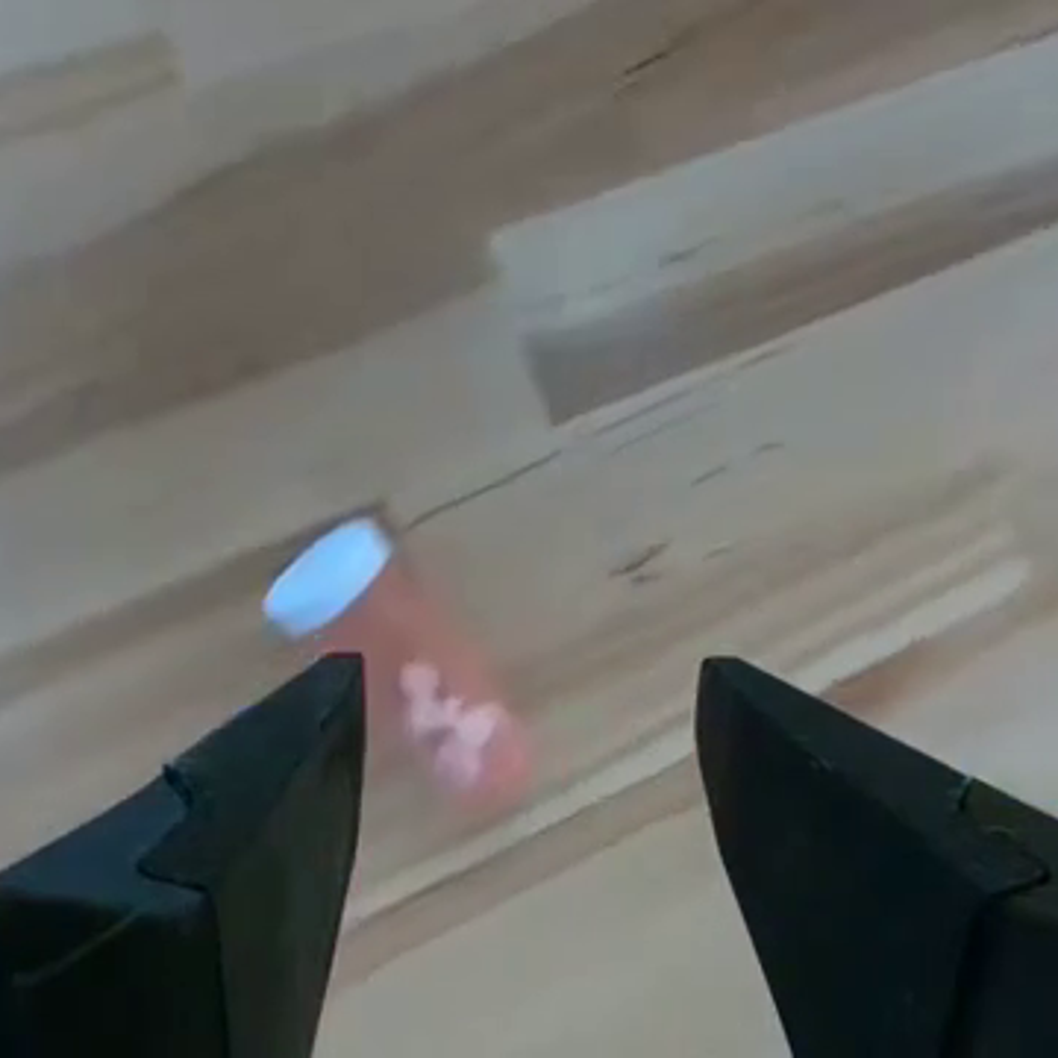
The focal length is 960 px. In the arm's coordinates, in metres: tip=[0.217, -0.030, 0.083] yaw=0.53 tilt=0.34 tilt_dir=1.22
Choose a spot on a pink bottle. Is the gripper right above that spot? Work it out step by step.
Pink bottle: pixel (348, 603)
Where the gripper would land: (381, 561)
Error right in the picture ≈ -0.007 m
Error up in the picture ≈ -0.008 m
Picture right, in the arm's axes = (cos(yaw), sin(yaw)) = (cos(0.53), sin(0.53)) = (0.863, 0.506)
Picture up, in the arm's axes = (-sin(yaw), cos(yaw)) = (-0.506, 0.863)
Move = error right × picture right + error up × picture up = -0.007 × (0.863, 0.506) + (-0.008) × (-0.506, 0.863) = (-0.002, -0.010) m
Target = tip + move = (0.217, -0.030) + (-0.002, -0.010) = (0.215, -0.040) m
Distance to move = √((-0.002)² + (-0.010)²) = 0.010 m
Lined up (within 0.02 m)? 0.010 < 0.02, so yes
